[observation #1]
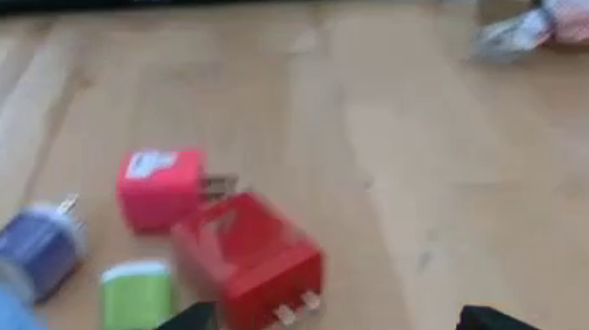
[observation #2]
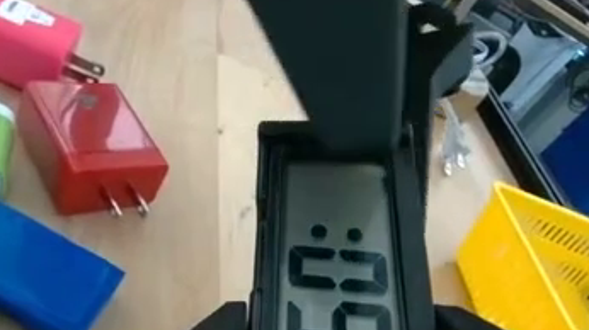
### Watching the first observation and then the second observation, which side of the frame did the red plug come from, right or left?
Right

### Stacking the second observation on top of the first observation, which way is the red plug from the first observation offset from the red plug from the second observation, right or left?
Right

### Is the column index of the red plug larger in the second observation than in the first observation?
No

